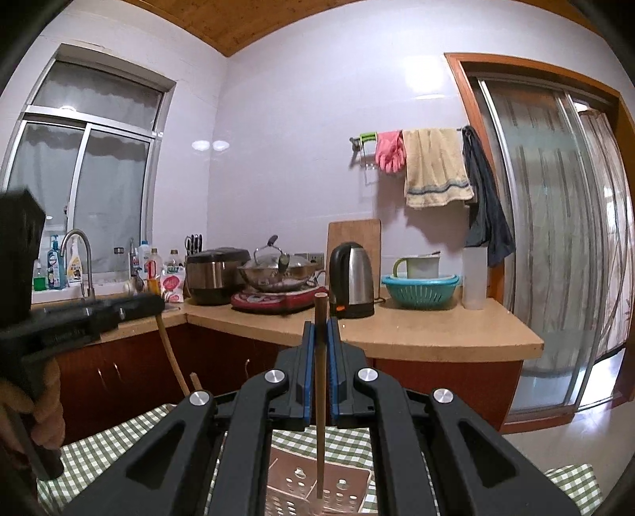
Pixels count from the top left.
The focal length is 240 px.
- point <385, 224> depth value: 42.2 inches
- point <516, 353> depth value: 14.6 inches
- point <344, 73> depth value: 43.5 inches
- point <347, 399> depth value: 2.8 inches
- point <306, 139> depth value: 48.3 inches
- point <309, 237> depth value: 48.8 inches
